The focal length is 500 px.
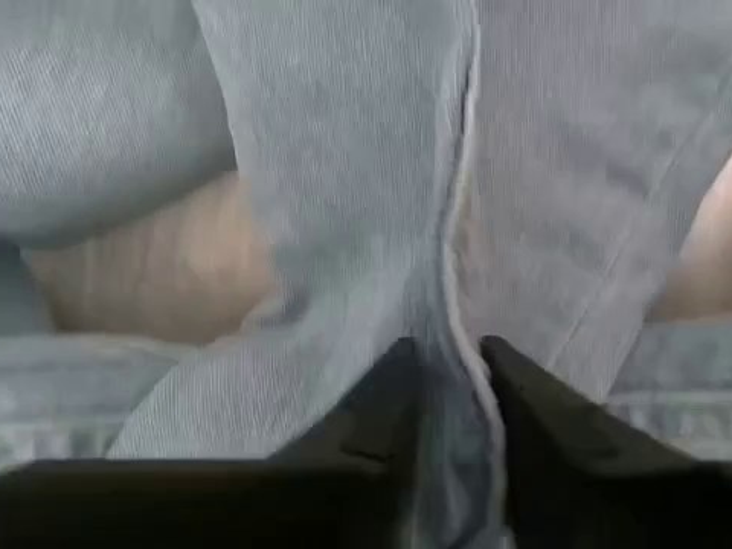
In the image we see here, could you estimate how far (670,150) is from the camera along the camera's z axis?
0.453 feet

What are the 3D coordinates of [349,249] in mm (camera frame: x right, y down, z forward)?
(-4, -7, 132)

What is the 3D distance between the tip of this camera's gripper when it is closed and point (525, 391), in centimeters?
2.7

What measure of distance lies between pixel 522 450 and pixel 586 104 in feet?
0.335

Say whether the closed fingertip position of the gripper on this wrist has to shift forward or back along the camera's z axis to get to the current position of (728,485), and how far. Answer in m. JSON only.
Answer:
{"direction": "back", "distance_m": 0.069}

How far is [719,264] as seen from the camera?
0.144 m

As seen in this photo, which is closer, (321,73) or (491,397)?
(491,397)

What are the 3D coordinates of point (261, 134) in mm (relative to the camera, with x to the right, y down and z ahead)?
(-28, -38, 136)

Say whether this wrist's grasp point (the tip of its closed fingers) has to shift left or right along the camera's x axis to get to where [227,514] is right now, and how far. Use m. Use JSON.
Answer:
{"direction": "left", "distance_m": 0.029}

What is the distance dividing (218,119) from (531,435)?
0.130m

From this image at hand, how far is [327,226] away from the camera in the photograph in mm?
134

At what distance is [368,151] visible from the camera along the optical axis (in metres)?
0.128

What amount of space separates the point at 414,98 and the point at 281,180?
42mm

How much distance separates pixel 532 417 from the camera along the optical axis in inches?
2.97

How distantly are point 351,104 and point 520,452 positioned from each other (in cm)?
9.3

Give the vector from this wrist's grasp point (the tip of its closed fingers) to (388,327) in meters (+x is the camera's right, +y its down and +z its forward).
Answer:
(-0.013, -0.007, 0.008)

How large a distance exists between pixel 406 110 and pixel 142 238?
0.097 m

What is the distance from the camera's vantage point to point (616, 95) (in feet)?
0.445

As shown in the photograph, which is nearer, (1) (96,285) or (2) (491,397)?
(2) (491,397)

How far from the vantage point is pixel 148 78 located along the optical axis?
0.153 m

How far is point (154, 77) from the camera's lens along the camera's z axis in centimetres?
15.3

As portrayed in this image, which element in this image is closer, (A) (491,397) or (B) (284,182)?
(A) (491,397)

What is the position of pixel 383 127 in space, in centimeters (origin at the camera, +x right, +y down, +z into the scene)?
(0.5, -3.8, 12.6)

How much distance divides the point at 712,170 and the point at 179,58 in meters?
0.164

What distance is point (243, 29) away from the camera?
13.3 cm
